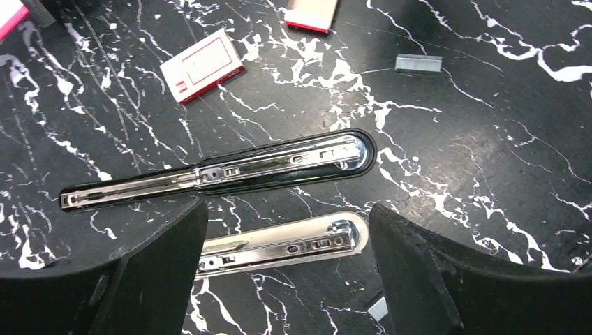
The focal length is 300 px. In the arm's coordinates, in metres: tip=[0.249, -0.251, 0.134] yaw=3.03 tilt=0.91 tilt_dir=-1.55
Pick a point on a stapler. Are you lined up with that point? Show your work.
Stapler: at (216, 171)
Where the gripper would land, going straight down: (309, 193)
Offset right in the picture: about -0.075 m
Offset up in the picture: about 0.019 m
Picture right, in the arm's axes = (cos(yaw), sin(yaw)) = (cos(3.03), sin(3.03)) = (-0.994, 0.111)
Picture up, in the arm's axes = (-sin(yaw), cos(yaw)) = (-0.111, -0.994)
Move = offset right * picture right + offset up * picture up = -0.075 * (-0.994, 0.111) + 0.019 * (-0.111, -0.994) = (0.072, -0.027) m
Target = tip + move = (0.249, -0.251) + (0.072, -0.027) = (0.321, -0.278) m
Distance to move = sqrt(0.072^2 + (-0.027)^2) = 0.077 m
Lined up (within 0.02 m)? 0.077 >= 0.02, so no
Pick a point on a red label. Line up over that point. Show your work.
Red label: at (202, 64)
Where the gripper would land, going straight down: (309, 193)
Offset right in the picture: about -0.094 m
Offset up in the picture: about 0.114 m
Picture right, in the arm's axes = (cos(yaw), sin(yaw)) = (cos(3.03), sin(3.03)) = (-0.994, 0.111)
Picture up, in the arm's axes = (-sin(yaw), cos(yaw)) = (-0.111, -0.994)
Move = offset right * picture right + offset up * picture up = -0.094 * (-0.994, 0.111) + 0.114 * (-0.111, -0.994) = (0.081, -0.124) m
Target = tip + move = (0.249, -0.251) + (0.081, -0.124) = (0.330, -0.375) m
Distance to move = sqrt(0.081^2 + (-0.124)^2) = 0.148 m
Lined up already (within 0.02 m)? 0.148 >= 0.02, so no
